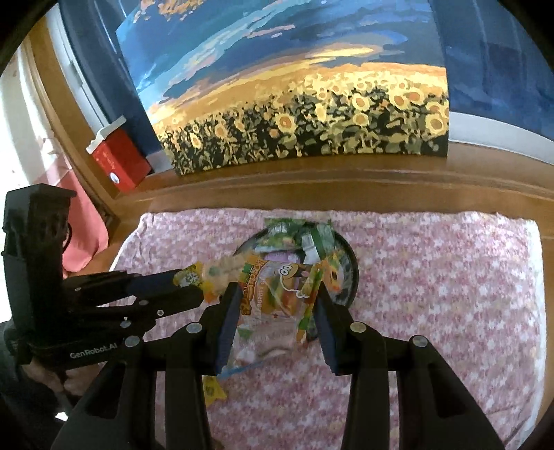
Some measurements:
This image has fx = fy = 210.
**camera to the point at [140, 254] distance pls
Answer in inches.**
Roughly 16.1in.

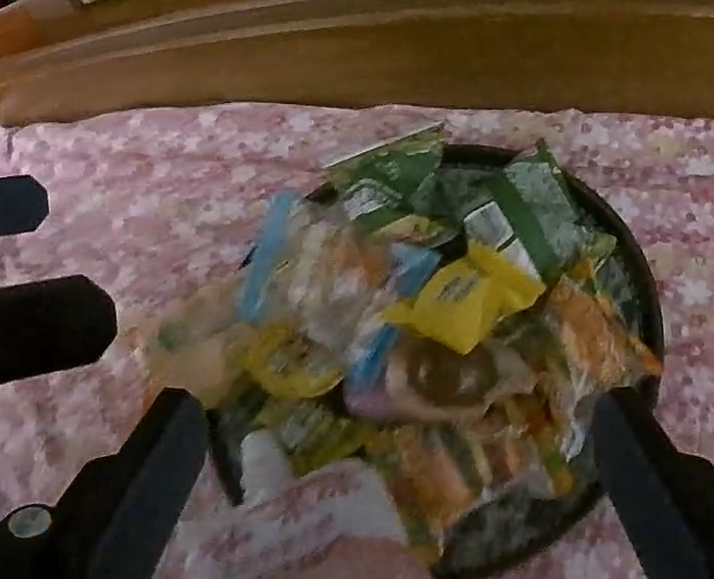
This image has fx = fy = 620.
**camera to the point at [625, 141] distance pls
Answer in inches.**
Roughly 8.4in.

